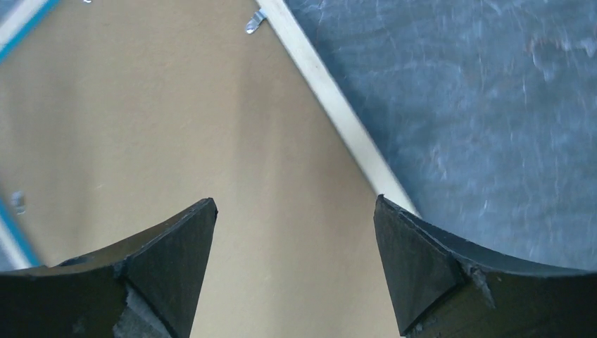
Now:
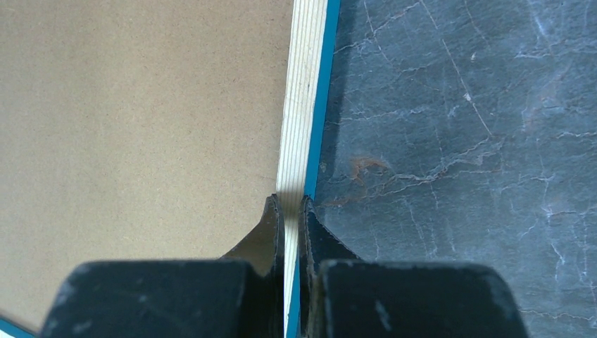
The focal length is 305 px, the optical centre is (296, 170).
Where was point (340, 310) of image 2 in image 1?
on the gripper
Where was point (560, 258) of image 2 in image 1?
out of view
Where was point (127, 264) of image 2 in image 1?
on the gripper
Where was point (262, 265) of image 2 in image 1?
on the gripper
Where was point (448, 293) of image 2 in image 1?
on the gripper
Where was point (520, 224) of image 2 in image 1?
out of view
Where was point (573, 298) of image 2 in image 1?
out of view
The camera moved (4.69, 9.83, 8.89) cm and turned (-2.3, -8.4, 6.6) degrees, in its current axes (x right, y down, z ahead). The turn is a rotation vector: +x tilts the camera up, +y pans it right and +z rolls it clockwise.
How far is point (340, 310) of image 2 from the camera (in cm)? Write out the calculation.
In image 1: it moves with the camera, so can't triangulate
Estimated depth: about 3.1 cm
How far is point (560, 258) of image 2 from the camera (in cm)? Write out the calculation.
In image 1: out of view, so can't triangulate
Estimated depth: about 13.1 cm
